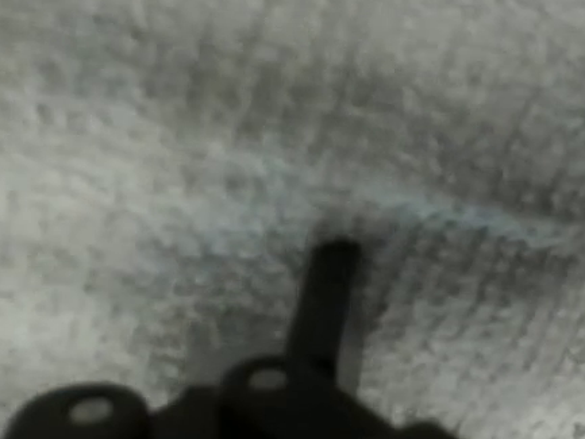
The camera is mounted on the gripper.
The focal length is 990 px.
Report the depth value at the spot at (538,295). 165 millimetres.
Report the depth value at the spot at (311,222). 157 millimetres.
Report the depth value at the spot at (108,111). 148 millimetres.
